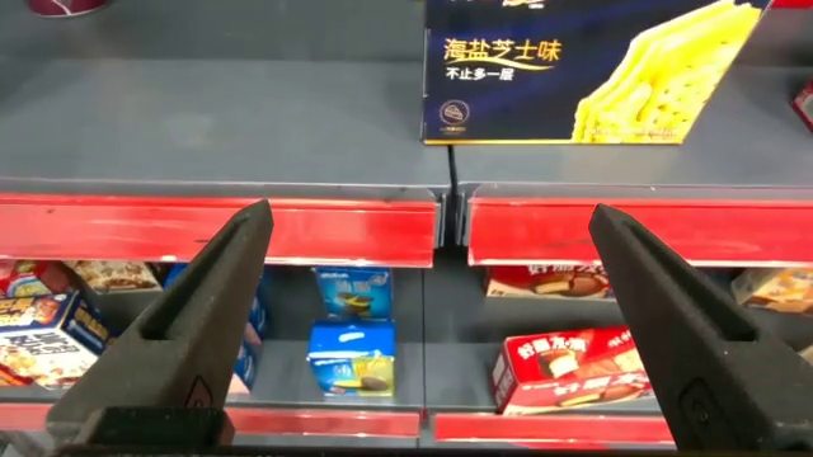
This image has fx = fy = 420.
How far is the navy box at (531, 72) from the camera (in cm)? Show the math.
True size ~ 15.6 cm
Edge pixels: (423, 72), (727, 72)
Apparent size = 727 - 423 = 304 px
Distance = focal length * true size / apparent size = 420 * 15.6 / 304 = 21.6 cm
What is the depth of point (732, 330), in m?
0.080
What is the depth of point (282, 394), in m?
0.567
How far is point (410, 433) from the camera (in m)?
0.574
